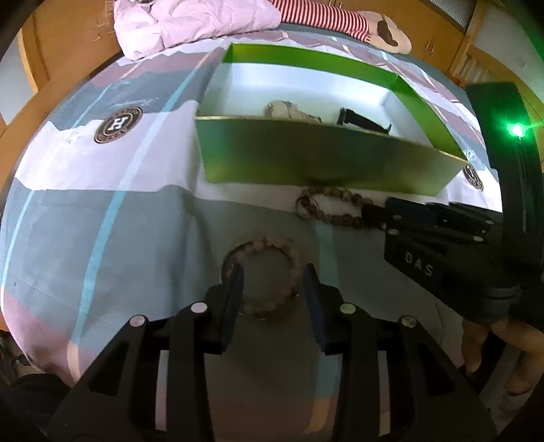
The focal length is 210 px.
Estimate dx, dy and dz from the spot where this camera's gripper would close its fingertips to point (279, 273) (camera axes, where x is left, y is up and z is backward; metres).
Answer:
(-0.006, -0.008, -0.021)

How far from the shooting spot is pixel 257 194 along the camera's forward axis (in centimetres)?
18.2

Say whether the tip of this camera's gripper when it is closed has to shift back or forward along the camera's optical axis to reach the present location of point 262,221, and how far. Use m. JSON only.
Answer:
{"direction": "forward", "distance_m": 0.040}

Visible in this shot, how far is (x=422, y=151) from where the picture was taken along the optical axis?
0.143 metres

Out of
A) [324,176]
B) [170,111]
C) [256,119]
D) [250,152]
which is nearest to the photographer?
[256,119]

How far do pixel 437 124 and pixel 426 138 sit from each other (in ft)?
0.093

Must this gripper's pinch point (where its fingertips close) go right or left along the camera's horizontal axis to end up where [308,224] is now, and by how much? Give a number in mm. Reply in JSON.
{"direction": "right", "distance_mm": 31}

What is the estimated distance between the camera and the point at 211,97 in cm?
15.6

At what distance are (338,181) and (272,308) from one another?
0.125 metres

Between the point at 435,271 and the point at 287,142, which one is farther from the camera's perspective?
the point at 287,142

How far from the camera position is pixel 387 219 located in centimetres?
14.0

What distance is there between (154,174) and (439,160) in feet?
0.930

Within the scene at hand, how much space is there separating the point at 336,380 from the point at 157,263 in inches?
6.35

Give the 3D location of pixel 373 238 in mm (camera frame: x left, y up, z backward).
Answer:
(-92, -21, -173)

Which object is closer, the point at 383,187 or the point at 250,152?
the point at 250,152

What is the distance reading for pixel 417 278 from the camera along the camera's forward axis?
82 mm

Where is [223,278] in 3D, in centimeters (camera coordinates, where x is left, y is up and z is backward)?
(3.5, -4.6, -14.4)

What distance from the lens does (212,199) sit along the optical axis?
174mm

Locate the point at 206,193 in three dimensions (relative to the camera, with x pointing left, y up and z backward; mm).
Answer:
(57, 19, -176)

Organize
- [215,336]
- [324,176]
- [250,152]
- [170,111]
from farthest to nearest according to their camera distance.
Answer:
[170,111], [324,176], [250,152], [215,336]

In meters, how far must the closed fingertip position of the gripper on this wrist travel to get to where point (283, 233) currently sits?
0.043

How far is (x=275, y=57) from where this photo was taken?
23.8 cm

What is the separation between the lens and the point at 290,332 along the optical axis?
0.428 feet

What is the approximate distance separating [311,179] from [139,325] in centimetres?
16.7

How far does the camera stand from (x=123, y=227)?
0.498 feet

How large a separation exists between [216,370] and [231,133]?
165 millimetres

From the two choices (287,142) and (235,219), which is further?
(235,219)
